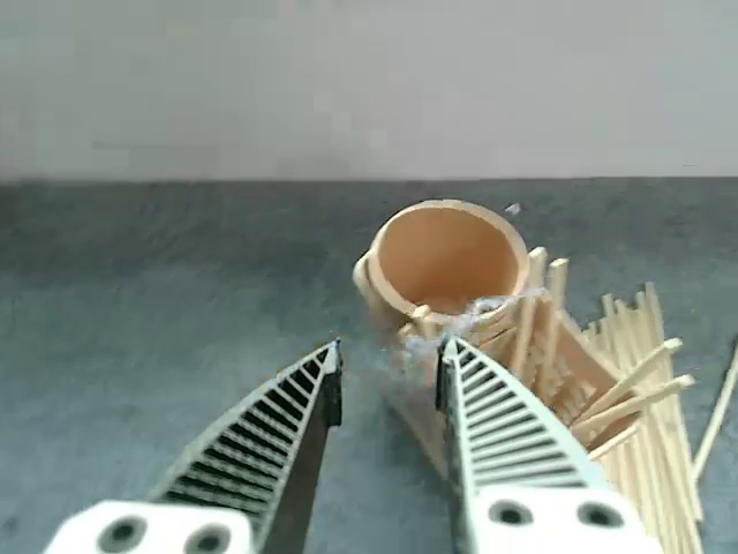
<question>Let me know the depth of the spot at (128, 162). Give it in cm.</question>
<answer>55.0 cm</answer>
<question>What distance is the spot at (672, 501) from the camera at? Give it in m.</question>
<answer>0.351 m</answer>
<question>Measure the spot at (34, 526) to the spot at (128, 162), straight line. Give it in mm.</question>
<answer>348 mm</answer>
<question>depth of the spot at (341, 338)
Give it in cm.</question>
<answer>44.6 cm</answer>
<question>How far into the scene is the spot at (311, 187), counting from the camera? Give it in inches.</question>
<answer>22.0 in</answer>
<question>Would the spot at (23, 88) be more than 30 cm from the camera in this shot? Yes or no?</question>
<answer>yes</answer>
